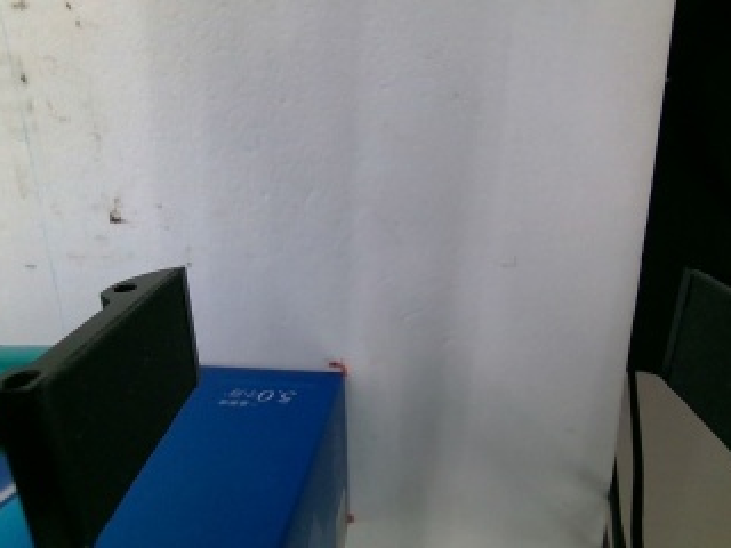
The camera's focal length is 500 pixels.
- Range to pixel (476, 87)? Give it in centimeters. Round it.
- 22 cm
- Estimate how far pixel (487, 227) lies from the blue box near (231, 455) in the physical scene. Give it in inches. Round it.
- 6 in
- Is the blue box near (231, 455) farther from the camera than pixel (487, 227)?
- no
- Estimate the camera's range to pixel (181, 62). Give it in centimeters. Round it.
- 23 cm
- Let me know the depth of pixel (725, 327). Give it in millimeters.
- 82 mm
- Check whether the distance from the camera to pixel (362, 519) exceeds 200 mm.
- yes
